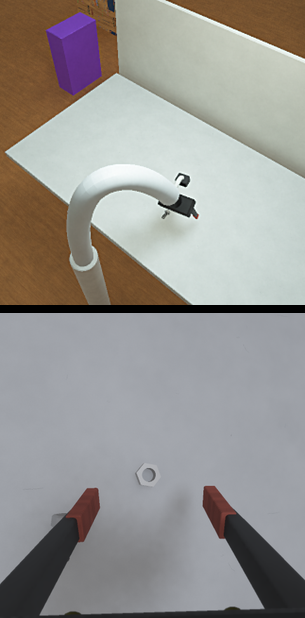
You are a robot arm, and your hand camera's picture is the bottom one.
Input: Point [289, 586] or the nut at [154, 473], which one's closer?
A. point [289, 586]
B. the nut at [154, 473]
Output: A
Input: Point [59, 594] or point [234, 519], which one's closer?
A. point [234, 519]
B. point [59, 594]
Output: A
Input: Point [143, 354] or point [4, 391], which one's closer?
A. point [143, 354]
B. point [4, 391]
Output: B
Input: What's the depth of point [113, 575] in this frame?
A. 0.288 meters
B. 0.107 meters
C. 0.471 meters
D. 0.176 meters
Output: D
Input: What distance is point [140, 397] from the camera at?
A. 0.195 meters
B. 0.115 meters
Output: A
